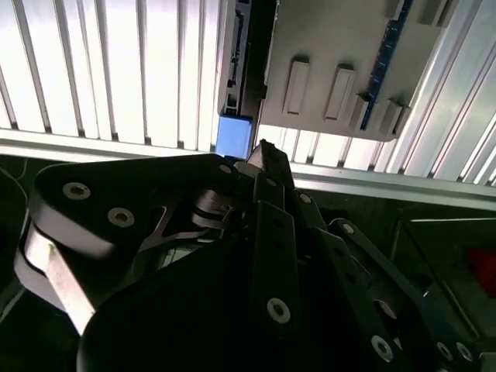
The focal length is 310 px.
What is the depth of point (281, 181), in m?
0.13
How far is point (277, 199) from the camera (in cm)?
11.3
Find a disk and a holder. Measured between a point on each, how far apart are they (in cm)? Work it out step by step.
Disk: pixel (235, 136), depth ≈ 19.4 cm
Holder: pixel (334, 46), depth ≈ 30.1 cm
Difference in the image plane ≈ 14.1 cm
Depth difference = 30.1 - 19.4 = 10.7 cm
Straight-line distance = sqrt(difference in the image plane^2 + depth difference^2) = sqrt(14.1^2 + 10.7^2) = 17.7 cm
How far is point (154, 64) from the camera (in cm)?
32.3
